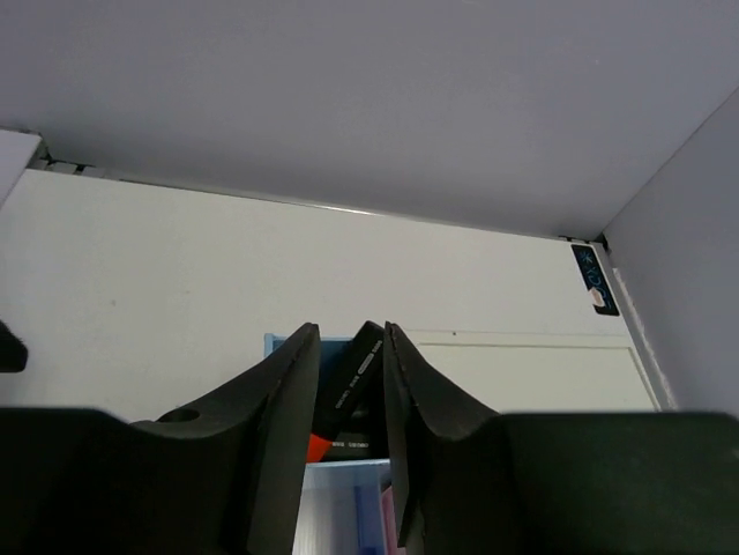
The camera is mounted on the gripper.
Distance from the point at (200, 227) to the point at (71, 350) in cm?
17.4 cm
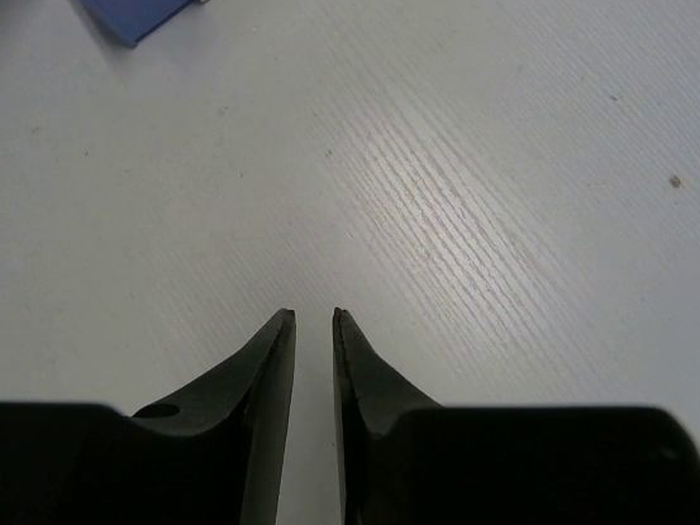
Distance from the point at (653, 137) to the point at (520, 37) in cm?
9.1 cm
